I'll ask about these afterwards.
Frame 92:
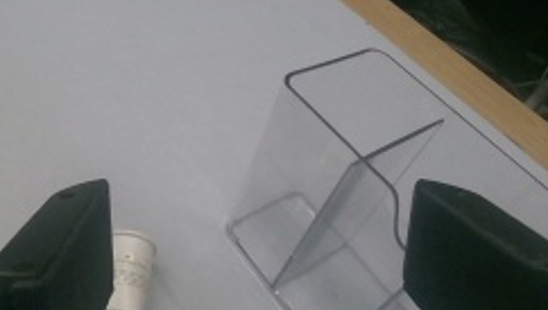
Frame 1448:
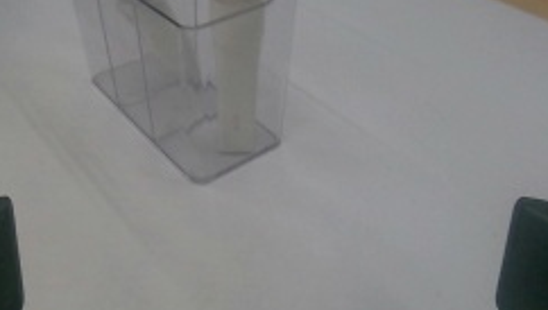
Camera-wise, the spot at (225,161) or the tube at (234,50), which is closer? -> The tube at (234,50).
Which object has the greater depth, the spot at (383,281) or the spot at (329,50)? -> The spot at (329,50).
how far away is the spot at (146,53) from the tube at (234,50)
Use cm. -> Approximately 4.4 centimetres.
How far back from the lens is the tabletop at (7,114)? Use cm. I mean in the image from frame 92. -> Approximately 26.2 centimetres.
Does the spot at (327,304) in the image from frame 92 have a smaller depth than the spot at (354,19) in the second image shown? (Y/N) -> Y.
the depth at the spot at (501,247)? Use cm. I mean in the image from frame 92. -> Approximately 7.8 centimetres.
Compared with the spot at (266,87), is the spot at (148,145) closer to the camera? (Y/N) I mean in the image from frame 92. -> Y.
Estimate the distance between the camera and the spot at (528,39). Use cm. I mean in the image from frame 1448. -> Approximately 38.3 centimetres.
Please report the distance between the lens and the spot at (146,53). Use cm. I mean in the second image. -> Approximately 22.4 centimetres.
